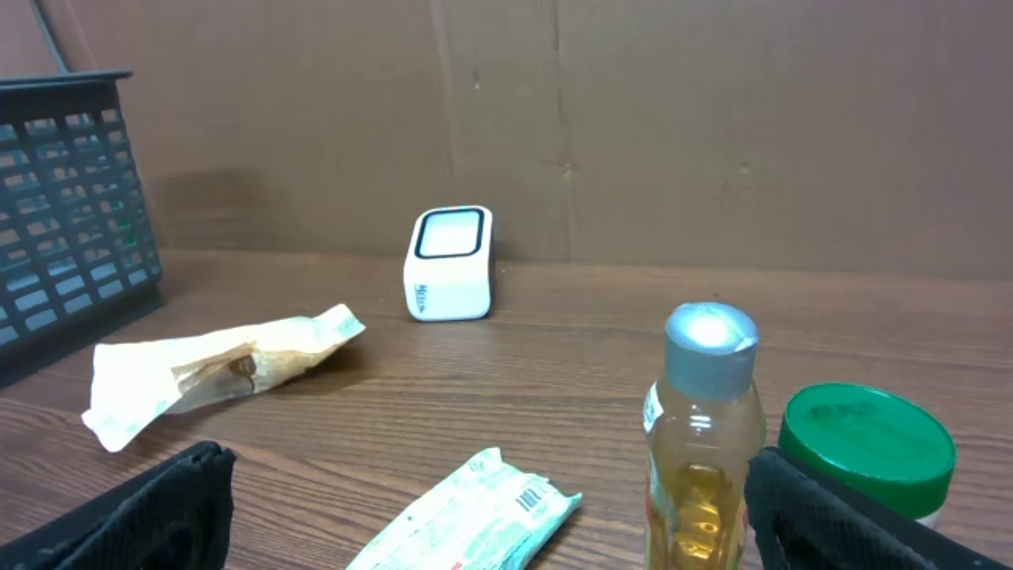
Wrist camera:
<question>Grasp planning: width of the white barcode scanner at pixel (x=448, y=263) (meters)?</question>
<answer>0.093 meters</answer>
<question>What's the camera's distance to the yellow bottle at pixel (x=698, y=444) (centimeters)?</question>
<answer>18.0 centimeters</answer>
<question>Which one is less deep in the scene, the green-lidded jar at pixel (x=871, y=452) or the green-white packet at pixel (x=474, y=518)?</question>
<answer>the green-lidded jar</answer>
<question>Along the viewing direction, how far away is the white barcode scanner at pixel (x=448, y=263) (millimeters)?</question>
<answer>527 millimeters</answer>
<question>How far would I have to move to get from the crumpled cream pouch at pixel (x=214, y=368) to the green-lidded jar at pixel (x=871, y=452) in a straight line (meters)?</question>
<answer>0.443 meters</answer>
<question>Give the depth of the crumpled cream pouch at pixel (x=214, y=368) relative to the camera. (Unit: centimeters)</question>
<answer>41.9 centimeters</answer>
